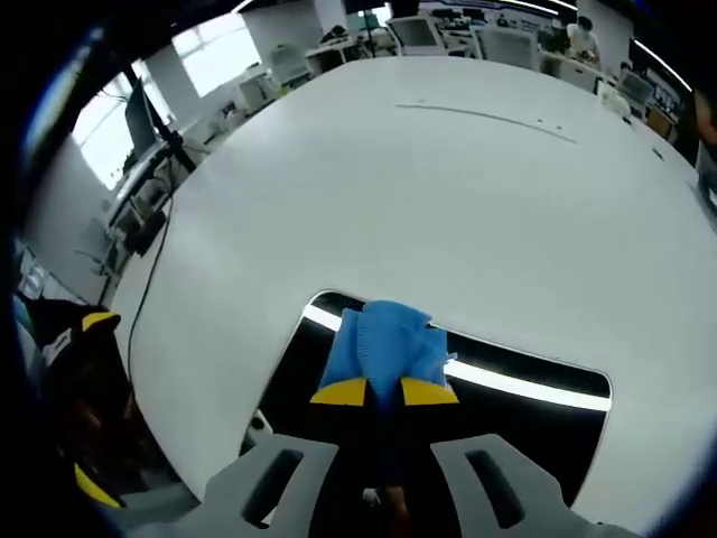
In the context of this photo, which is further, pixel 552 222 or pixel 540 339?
pixel 552 222

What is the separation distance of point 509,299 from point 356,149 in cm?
23.6

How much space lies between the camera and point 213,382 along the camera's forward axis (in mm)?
150

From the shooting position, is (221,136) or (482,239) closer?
(482,239)

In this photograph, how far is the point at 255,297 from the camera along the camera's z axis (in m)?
0.182

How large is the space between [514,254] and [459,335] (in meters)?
0.078

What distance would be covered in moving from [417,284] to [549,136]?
1.014 ft

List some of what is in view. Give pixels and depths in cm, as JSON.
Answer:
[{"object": "crumpled blue cleaning cloth", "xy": [384, 345], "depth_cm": 11.3}]

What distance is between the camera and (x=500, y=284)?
146mm

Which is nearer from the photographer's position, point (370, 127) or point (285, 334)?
point (285, 334)

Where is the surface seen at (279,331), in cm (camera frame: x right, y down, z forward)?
(-6.9, 4.2, 16.3)

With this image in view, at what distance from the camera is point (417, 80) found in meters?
0.392

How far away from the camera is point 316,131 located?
31.7 centimetres

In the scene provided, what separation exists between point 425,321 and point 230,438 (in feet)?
0.566

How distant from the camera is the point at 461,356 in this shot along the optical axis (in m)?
0.125

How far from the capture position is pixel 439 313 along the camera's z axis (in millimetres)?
146

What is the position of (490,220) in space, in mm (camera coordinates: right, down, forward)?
(96, -44, 173)

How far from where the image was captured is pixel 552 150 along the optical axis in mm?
205
